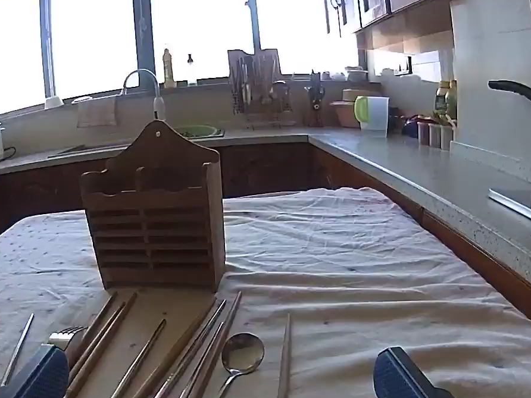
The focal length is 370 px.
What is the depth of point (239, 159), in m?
1.45
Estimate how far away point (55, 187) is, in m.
1.51
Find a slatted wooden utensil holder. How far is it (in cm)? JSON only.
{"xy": [153, 205], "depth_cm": 37.6}
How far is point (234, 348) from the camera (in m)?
0.28
